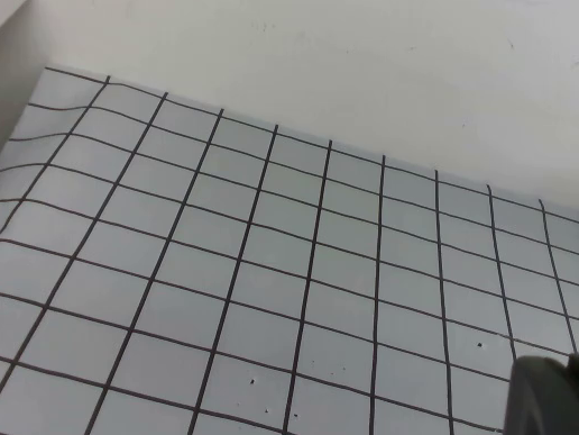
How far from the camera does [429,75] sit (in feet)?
1.65

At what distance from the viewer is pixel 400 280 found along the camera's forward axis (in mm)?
449

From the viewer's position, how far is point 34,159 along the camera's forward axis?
0.44 metres

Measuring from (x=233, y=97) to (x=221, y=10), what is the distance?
0.07 metres

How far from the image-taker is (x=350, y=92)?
0.52m

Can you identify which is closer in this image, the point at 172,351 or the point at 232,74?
the point at 172,351

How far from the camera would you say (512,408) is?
111 mm

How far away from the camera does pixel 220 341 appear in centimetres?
37.0

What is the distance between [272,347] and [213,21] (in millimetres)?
243

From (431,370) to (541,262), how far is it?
6.48 inches

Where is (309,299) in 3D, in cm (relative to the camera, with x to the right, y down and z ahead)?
(1.2, 5.0, 41.2)

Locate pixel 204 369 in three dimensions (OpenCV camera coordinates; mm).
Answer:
(-44, 79, 355)

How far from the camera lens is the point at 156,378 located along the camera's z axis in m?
0.34

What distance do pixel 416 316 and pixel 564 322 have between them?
0.378 ft

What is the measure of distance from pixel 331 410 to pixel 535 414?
27.6cm

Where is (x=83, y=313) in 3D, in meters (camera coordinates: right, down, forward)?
(-0.108, 0.050, 0.359)

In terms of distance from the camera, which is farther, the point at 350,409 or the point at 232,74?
the point at 232,74

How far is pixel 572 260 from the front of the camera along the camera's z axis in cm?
52.6

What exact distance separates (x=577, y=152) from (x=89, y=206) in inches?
14.56

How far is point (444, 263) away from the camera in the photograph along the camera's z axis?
47.7cm
